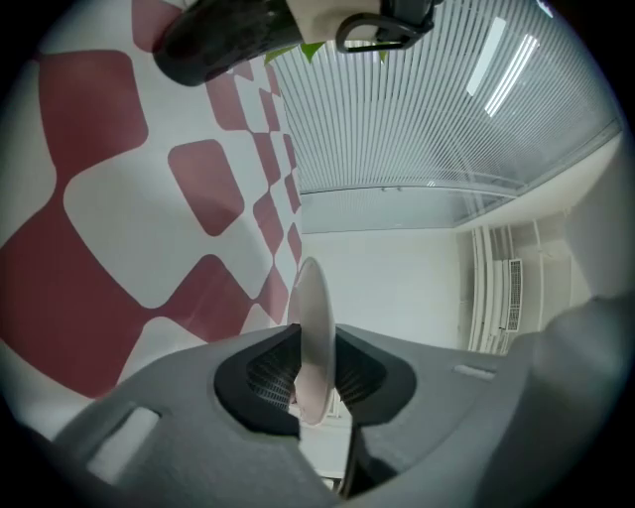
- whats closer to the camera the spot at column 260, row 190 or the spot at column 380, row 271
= spot at column 260, row 190
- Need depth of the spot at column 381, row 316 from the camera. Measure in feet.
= 6.4
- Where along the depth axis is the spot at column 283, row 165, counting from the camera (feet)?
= 0.9
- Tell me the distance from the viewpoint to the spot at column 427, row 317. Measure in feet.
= 5.9
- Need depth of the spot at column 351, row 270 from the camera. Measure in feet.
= 6.8
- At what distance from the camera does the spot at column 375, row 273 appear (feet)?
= 6.5
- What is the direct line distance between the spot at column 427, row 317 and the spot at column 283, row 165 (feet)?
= 8.4
